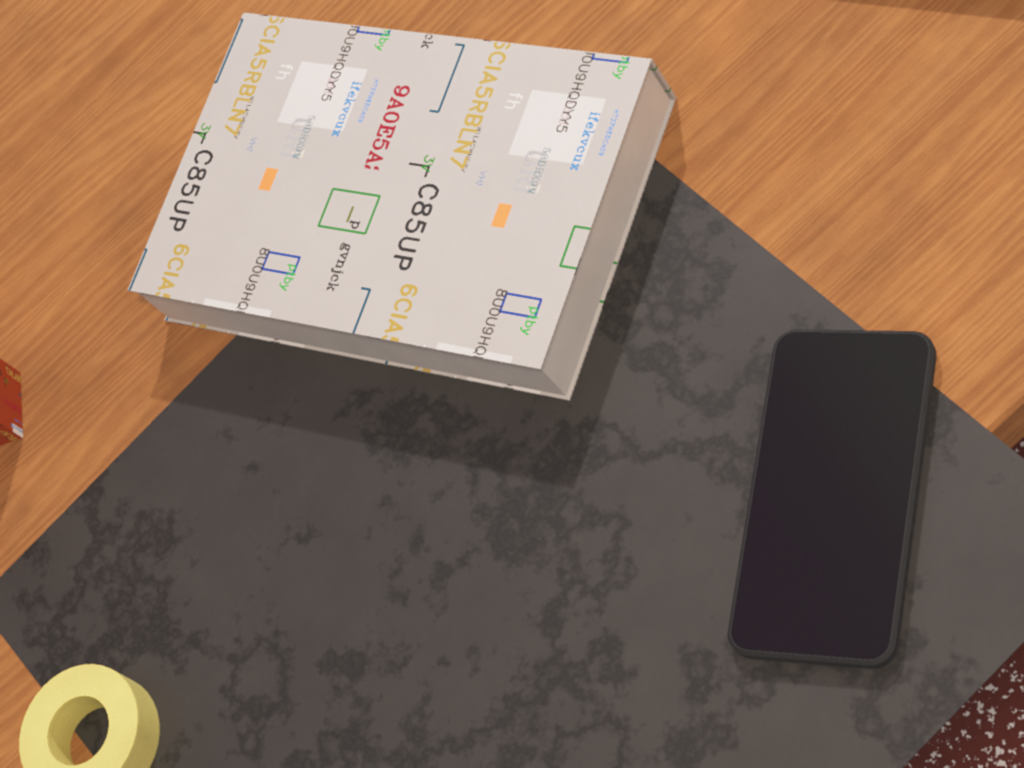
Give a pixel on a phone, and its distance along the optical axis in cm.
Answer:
[834,498], 91.6 cm

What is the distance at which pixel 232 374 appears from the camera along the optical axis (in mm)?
1069

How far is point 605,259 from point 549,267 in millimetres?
34

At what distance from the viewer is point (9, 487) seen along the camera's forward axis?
3.592 feet

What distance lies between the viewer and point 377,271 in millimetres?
1016

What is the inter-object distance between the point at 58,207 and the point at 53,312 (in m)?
0.061

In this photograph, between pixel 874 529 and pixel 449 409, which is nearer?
pixel 874 529

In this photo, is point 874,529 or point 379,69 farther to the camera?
point 379,69

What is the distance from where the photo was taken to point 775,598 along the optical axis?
2.980 ft

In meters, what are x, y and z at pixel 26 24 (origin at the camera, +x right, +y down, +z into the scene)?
(-0.264, -0.195, 1.218)

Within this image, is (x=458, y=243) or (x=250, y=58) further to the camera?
(x=250, y=58)

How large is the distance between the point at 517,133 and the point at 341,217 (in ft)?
0.300

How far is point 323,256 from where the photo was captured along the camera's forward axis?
1.031m

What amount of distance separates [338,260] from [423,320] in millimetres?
58

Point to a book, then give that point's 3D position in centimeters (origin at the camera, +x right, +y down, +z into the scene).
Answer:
(409, 198), at (-4.7, -8.5, 102.5)

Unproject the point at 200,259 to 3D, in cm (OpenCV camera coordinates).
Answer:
(-14.7, -5.9, 105.8)

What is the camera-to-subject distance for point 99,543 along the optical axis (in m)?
1.060

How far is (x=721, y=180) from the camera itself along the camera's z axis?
3.306 feet

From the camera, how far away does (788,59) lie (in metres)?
1.020
